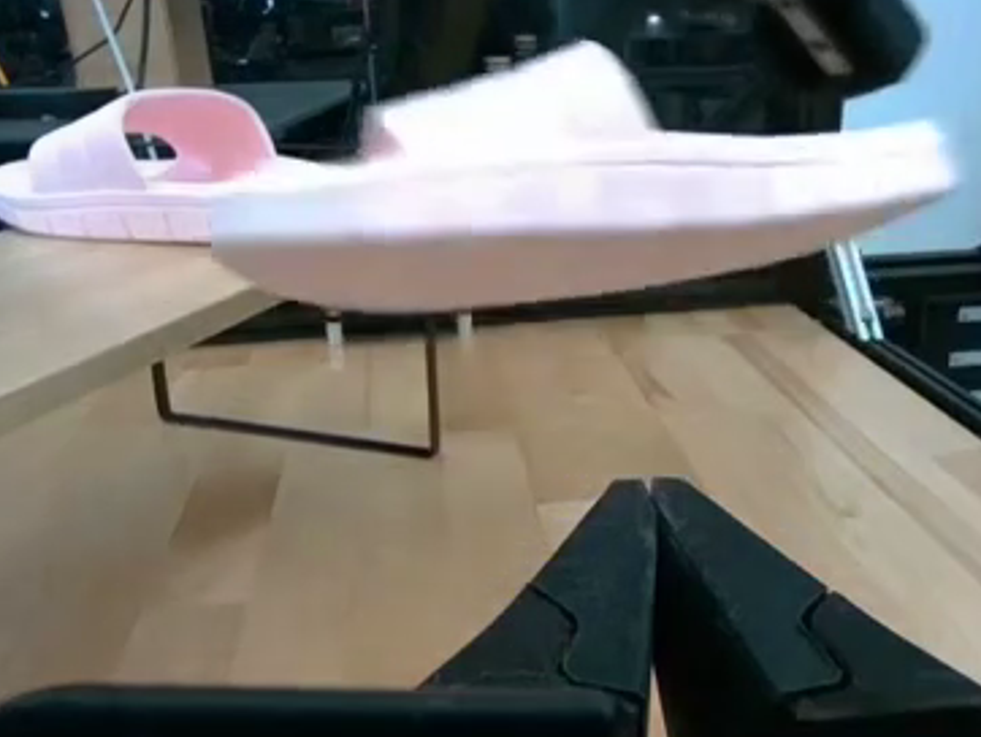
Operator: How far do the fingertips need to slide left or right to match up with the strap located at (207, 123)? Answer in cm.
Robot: It comes to 19.4 cm left.
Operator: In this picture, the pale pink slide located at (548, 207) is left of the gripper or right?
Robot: My answer: left.
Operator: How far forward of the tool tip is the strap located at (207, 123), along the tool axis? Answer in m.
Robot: 0.363 m in the pointing direction.
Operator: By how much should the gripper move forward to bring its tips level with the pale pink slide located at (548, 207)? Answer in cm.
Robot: The pale pink slide located at (548, 207): 12.9 cm.
